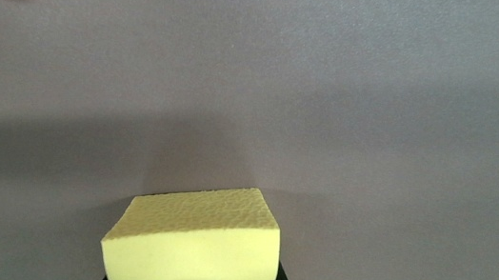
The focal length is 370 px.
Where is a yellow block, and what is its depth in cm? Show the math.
Pixel: (189, 258)
Edges: (107, 273), (275, 273)
Size in pixels = 275 − 107 = 168 px
Physical size ≈ 5.6 cm
Depth = focal length × physical size / size in pixels = 370 × 5.6 / 168 = 12.3 cm
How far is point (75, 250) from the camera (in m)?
0.187
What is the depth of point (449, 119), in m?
0.173
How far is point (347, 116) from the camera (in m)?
0.174
